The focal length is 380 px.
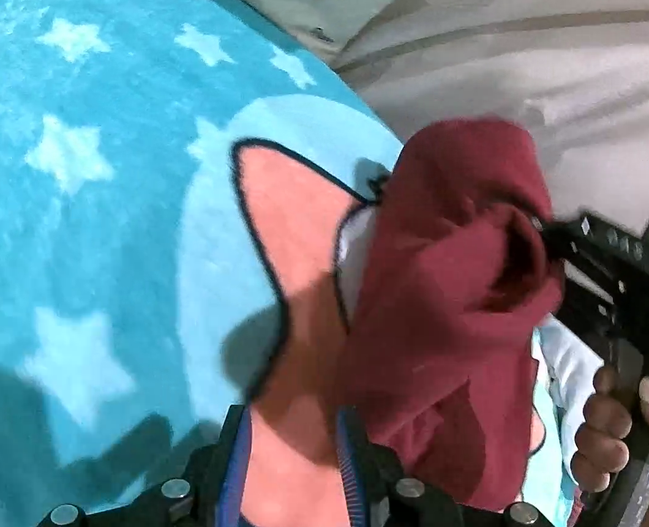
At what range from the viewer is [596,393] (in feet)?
0.519

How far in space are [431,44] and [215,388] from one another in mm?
448

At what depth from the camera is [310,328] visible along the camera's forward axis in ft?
0.795

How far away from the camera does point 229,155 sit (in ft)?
0.831

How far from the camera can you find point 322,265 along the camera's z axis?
0.274 metres

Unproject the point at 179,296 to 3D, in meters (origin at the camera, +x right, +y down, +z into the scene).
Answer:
(-0.076, 0.016, 0.188)

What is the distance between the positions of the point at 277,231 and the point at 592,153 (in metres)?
0.440

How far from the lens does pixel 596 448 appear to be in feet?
0.465

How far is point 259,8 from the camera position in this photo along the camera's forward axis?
361 millimetres

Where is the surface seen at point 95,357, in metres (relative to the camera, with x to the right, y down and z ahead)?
(-0.105, 0.040, 0.146)

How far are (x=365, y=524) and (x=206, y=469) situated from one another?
0.131 ft

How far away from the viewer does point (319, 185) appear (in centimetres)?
30.9

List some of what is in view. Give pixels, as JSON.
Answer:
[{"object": "small dark red shirt", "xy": [450, 297]}]

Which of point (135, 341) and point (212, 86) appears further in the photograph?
point (212, 86)

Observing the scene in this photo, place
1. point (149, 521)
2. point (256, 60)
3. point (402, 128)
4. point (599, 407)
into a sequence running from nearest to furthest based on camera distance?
point (149, 521)
point (599, 407)
point (256, 60)
point (402, 128)

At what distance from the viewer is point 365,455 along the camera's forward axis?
87mm

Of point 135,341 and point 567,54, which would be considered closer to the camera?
point 135,341

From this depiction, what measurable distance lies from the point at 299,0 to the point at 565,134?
0.361 m
